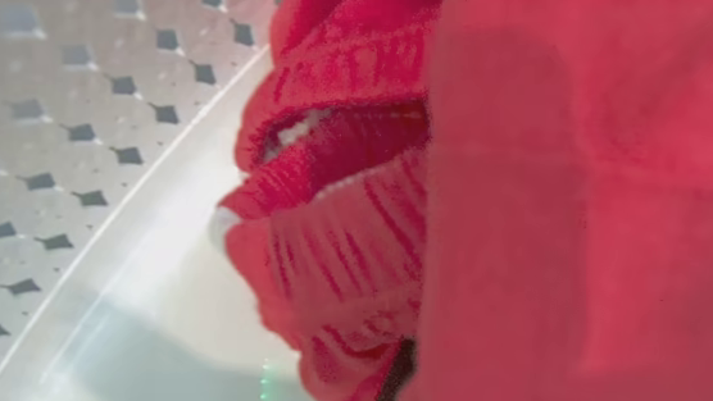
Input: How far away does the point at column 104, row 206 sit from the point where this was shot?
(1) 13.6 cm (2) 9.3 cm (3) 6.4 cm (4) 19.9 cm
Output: (1) 13.6 cm
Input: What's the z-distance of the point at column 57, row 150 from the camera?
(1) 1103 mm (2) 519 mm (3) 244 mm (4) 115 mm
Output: (4) 115 mm
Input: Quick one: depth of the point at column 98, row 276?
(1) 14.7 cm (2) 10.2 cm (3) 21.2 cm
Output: (1) 14.7 cm
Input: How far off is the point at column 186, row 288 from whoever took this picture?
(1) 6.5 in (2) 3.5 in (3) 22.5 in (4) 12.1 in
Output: (1) 6.5 in
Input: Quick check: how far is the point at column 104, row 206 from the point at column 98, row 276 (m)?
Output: 0.020 m.
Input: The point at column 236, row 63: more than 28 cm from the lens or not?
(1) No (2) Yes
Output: (1) No
